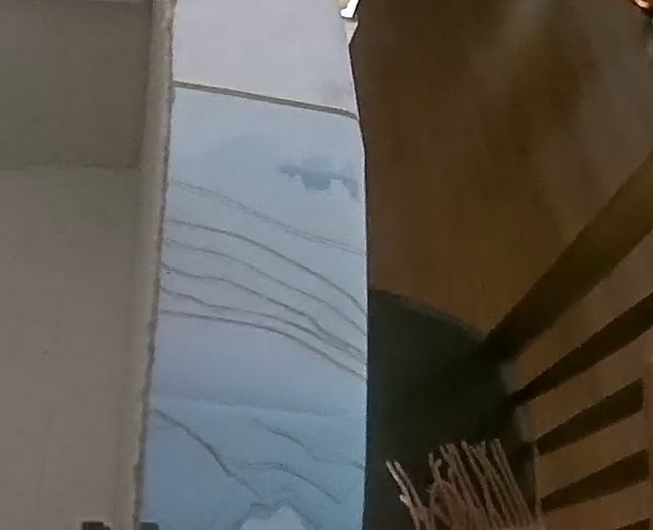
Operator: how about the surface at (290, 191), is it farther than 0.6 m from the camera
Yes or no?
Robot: No
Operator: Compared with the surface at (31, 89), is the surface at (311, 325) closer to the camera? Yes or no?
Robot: No
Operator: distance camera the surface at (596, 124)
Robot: 1.684 m
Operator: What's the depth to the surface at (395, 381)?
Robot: 0.616 m
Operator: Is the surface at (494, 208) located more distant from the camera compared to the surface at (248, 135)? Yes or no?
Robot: Yes
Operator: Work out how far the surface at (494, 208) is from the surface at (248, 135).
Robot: 1.144 m
